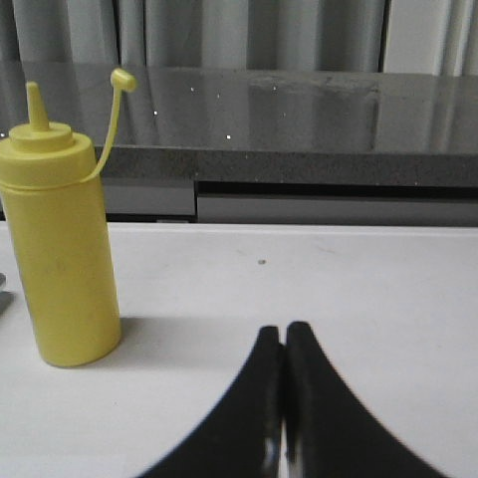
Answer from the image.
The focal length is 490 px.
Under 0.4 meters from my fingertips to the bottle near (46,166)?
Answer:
Yep
